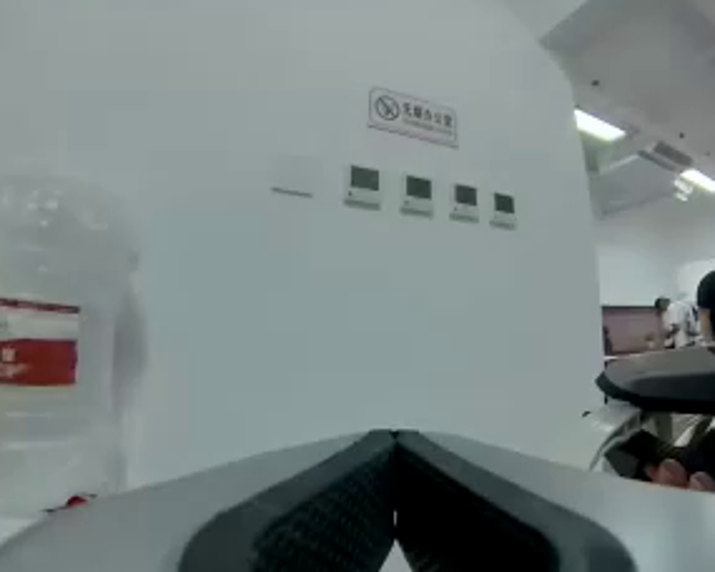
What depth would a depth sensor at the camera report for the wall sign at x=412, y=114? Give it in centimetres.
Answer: 78.1
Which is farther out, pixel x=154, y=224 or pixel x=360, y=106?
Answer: pixel x=360, y=106
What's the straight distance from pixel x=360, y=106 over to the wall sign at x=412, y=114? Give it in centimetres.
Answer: 12.7
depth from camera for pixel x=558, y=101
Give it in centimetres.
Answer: 97.5
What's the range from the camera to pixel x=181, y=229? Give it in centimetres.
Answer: 60.6
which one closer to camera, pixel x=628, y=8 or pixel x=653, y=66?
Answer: pixel x=628, y=8
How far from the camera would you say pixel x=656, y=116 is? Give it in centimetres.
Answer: 307.1
